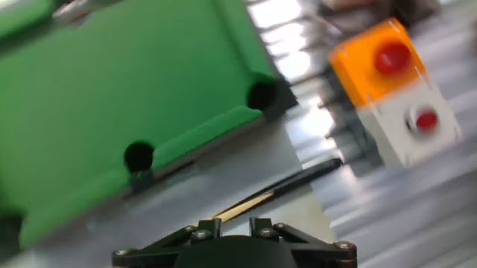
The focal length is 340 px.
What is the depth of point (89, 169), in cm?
36.3
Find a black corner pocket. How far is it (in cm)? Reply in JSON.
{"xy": [139, 151], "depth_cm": 36.5}
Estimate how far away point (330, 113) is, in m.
0.421
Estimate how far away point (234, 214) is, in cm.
40.2
